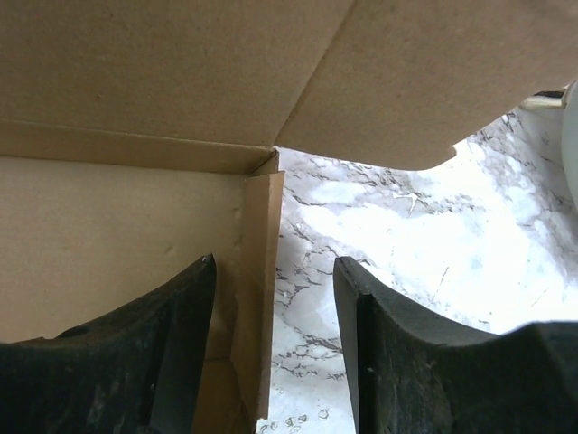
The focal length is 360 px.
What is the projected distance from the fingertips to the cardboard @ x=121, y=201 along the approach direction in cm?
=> Only counting the approach direction, the cardboard @ x=121, y=201 is forward of the fingertip plane by 2 cm.
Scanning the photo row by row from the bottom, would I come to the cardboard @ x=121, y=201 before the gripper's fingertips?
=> No.
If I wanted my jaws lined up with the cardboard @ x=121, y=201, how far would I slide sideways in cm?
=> In the left-right direction, the cardboard @ x=121, y=201 is displaced from the claw by 7 cm left.
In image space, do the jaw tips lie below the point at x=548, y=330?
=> No.
